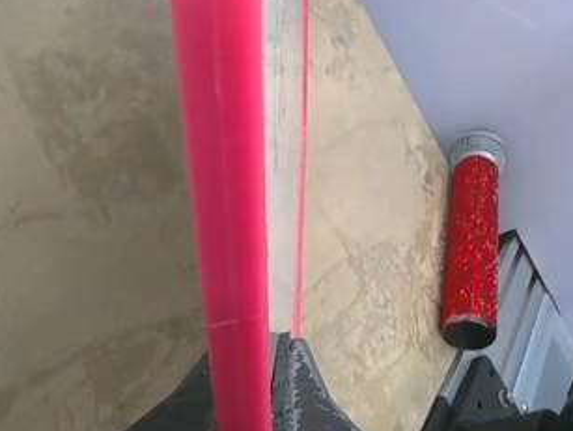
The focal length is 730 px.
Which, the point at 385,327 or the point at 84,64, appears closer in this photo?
the point at 84,64

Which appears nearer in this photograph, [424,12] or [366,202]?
[366,202]

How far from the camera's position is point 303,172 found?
18.24 inches

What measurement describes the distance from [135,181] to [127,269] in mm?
46

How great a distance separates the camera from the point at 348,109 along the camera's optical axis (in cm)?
54.4

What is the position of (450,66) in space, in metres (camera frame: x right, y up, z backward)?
(0.149, 0.135, -0.658)

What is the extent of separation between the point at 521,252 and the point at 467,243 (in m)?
0.163

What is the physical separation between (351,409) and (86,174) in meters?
0.201

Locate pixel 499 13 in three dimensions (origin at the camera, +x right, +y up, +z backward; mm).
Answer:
(183, 173, -625)

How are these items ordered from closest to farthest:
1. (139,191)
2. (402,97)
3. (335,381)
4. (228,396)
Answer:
1. (228,396)
2. (139,191)
3. (335,381)
4. (402,97)

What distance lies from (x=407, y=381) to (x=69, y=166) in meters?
0.264

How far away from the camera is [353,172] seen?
51.4 cm

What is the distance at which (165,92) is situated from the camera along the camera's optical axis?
1.270 ft

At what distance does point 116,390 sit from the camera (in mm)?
294

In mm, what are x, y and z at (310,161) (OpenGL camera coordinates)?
(16, 35, -476)

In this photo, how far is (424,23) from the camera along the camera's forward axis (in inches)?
25.65

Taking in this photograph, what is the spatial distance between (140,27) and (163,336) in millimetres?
170

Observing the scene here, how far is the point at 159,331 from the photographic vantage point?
323 mm

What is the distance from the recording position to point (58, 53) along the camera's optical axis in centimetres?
33.8

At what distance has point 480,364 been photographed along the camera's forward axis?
1.750 feet

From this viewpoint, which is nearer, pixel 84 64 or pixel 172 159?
pixel 84 64

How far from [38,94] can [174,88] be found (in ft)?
0.292

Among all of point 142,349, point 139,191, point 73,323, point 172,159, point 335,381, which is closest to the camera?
point 73,323
